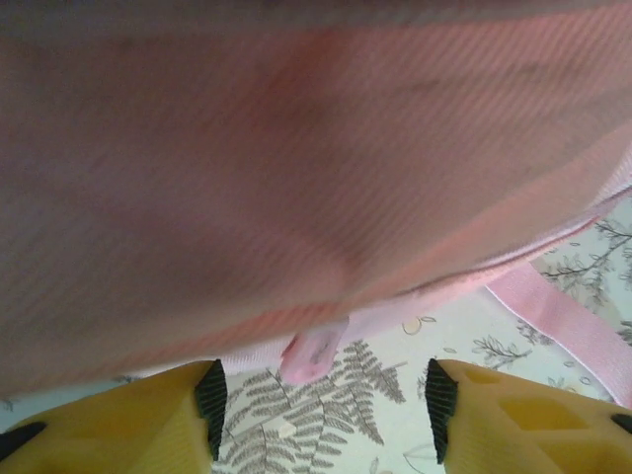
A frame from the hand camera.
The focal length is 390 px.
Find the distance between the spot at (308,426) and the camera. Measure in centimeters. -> 15.6 cm.
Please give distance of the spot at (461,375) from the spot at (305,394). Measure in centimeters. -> That's roughly 9.2 cm.
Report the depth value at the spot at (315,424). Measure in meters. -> Its depth is about 0.156 m.
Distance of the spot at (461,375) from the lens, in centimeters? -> Close to 7.9 cm.
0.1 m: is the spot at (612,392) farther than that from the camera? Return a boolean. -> True
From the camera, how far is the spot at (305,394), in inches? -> Somewhere near 6.2 in.
